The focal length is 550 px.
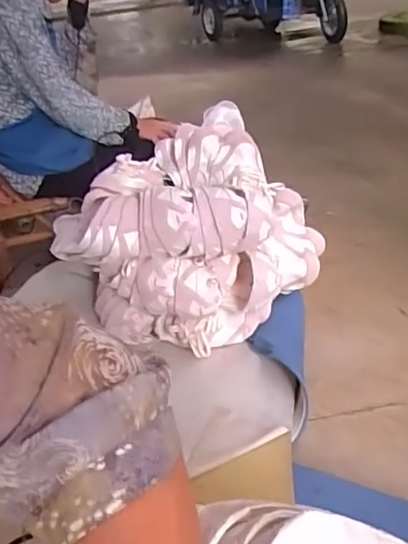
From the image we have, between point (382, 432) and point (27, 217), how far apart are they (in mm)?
1045

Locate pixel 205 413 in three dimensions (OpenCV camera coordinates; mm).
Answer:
(2, 283, 1095)

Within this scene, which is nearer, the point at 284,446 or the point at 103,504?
the point at 103,504

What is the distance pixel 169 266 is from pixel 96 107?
0.477 metres

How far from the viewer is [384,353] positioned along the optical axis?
117.5cm

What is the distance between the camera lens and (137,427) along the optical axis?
25.6 cm

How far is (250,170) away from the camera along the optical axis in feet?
4.096

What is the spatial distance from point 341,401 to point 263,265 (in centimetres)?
32.2

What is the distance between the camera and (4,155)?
4.506ft

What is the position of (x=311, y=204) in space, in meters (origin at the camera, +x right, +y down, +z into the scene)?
(0.402, -0.250, 2.074)

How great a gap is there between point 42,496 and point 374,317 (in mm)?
1154

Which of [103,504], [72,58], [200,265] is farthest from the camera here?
[72,58]

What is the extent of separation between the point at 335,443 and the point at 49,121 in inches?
39.40

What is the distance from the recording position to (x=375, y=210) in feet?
6.552

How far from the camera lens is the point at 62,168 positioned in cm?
139.2

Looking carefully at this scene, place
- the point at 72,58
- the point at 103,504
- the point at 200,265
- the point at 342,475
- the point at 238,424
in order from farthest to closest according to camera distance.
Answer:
the point at 72,58 > the point at 200,265 > the point at 238,424 > the point at 342,475 > the point at 103,504

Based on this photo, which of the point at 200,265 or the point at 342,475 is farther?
the point at 200,265

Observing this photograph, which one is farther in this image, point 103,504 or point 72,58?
point 72,58

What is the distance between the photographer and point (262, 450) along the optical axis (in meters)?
0.965

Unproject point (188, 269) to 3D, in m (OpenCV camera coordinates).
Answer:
(-0.032, -0.005, 1.167)

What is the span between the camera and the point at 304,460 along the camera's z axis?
0.970m

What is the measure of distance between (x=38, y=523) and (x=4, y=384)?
7.4cm

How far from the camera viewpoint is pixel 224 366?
1.187 metres
